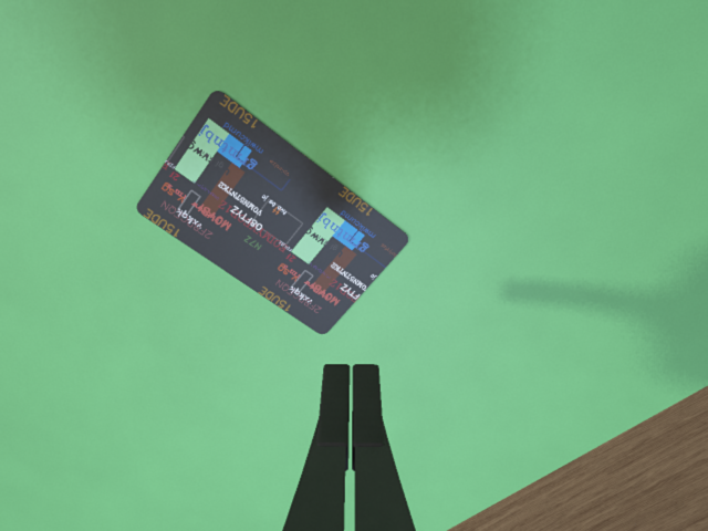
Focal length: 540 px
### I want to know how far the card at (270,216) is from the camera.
19.7 centimetres

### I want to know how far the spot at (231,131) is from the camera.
18.4 centimetres

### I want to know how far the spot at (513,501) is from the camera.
144.6 centimetres

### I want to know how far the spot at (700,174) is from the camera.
19.3 centimetres

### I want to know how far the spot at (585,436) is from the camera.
24.0 centimetres

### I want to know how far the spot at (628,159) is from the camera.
19.1 centimetres

